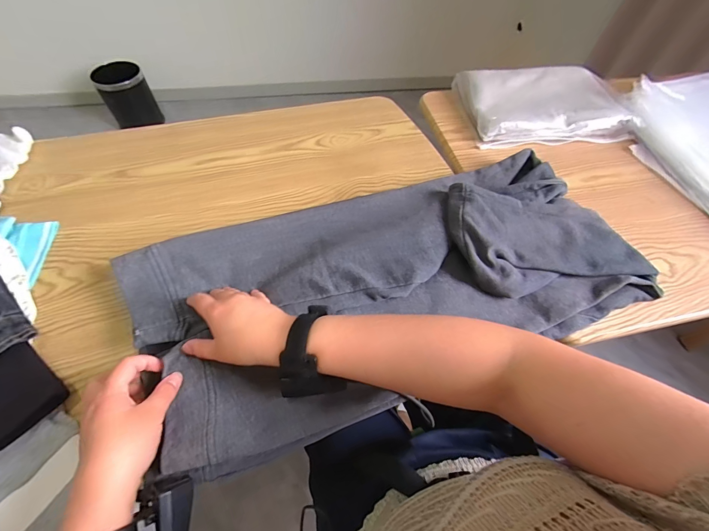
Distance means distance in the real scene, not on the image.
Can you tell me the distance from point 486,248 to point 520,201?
13.0cm

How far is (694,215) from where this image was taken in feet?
1.88

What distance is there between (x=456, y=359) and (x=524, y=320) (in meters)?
0.21

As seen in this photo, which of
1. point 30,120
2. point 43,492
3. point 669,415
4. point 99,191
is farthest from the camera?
point 30,120

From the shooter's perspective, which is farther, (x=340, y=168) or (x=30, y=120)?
(x=30, y=120)

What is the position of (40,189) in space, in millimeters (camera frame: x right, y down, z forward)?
(-510, -124, 520)

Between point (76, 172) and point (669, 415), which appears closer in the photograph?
point (669, 415)

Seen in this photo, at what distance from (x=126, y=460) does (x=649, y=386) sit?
379mm

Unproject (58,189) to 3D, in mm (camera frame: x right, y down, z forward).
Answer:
(-481, -123, 521)

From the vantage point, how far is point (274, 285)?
41.9 centimetres

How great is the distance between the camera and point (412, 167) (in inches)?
23.43

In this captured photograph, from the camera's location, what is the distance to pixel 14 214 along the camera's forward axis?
48.1 cm

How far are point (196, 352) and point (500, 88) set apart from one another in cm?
73.4

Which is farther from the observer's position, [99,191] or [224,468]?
[99,191]

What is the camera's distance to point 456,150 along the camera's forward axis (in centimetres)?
61.7

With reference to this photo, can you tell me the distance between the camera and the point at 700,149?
0.57 meters

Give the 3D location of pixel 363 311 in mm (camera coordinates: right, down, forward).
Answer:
(11, 59, 415)

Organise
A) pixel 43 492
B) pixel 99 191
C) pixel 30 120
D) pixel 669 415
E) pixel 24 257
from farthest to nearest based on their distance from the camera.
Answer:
pixel 30 120, pixel 99 191, pixel 24 257, pixel 43 492, pixel 669 415

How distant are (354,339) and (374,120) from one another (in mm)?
539

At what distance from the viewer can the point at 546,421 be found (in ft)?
0.75

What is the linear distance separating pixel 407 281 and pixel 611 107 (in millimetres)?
607

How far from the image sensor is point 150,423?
283mm

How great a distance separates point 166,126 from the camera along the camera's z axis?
0.63 m
